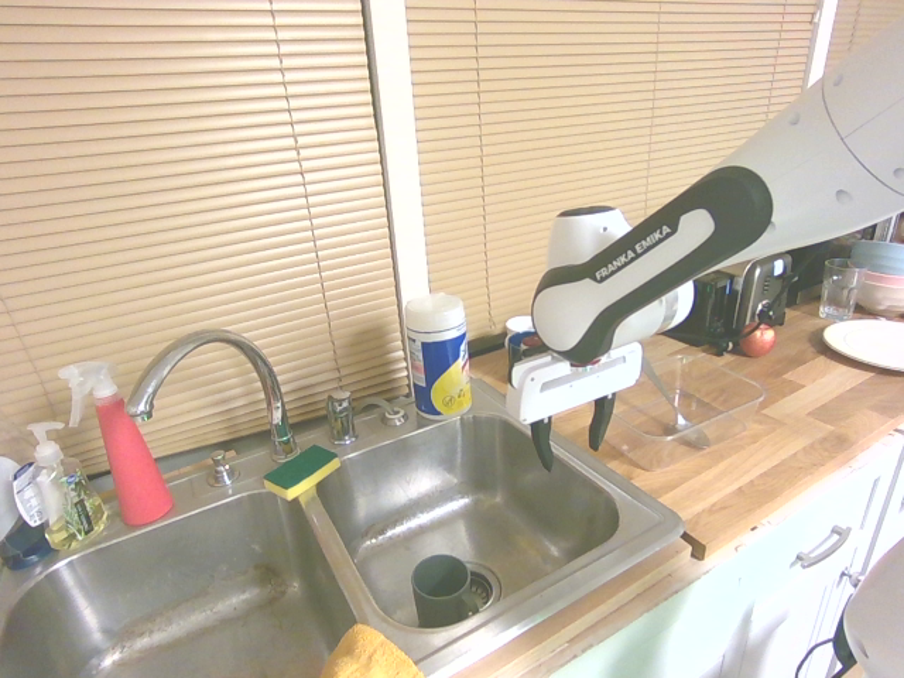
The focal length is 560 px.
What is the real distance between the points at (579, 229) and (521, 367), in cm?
17.9
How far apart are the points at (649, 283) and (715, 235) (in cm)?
6.7
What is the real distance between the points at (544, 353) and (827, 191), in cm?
36.2
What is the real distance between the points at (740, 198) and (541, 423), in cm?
39.6
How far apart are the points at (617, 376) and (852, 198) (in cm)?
40.2
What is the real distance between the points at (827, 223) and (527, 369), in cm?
35.5
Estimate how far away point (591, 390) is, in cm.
74.0
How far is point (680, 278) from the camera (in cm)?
45.4
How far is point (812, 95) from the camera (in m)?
0.392
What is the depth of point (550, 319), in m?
0.555
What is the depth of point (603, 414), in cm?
78.0
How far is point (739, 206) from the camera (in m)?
0.408
